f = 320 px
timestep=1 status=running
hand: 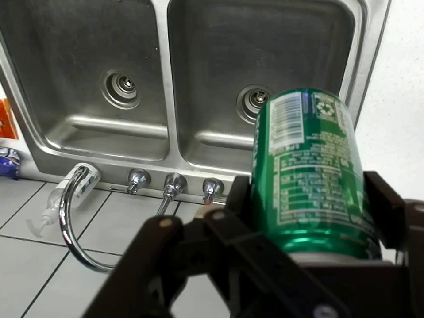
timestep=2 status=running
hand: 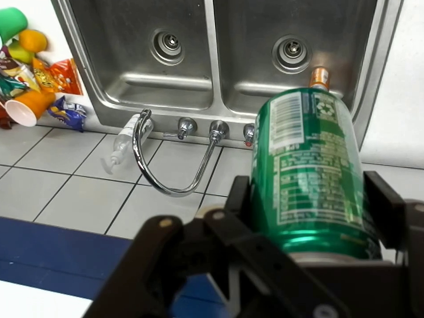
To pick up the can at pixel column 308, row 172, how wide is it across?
5.0 cm
